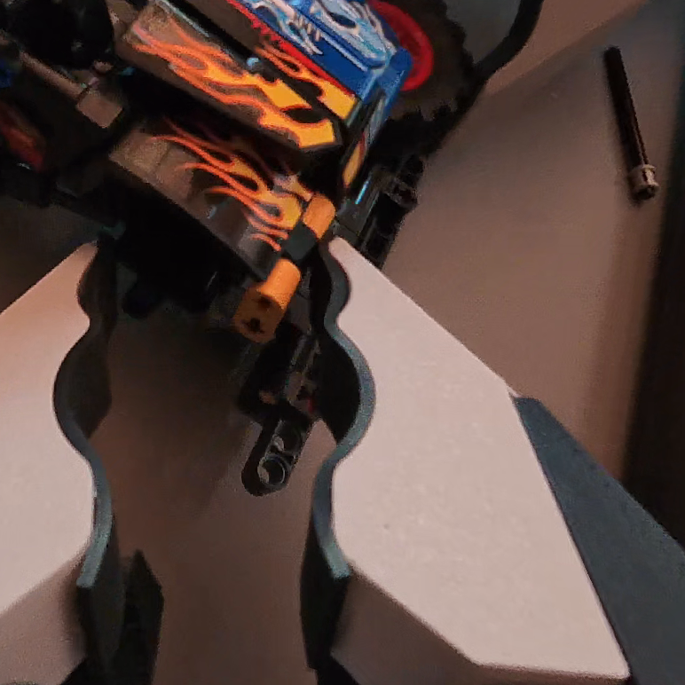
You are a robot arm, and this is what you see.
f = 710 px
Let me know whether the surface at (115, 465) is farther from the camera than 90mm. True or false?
true
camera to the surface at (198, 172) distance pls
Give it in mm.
That's 110mm.
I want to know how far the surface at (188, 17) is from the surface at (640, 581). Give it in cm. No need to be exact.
Approximately 10cm.
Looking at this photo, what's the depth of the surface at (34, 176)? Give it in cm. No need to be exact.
About 12cm.
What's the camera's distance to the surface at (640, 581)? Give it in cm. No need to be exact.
8cm or so.
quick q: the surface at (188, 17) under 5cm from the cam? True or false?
false
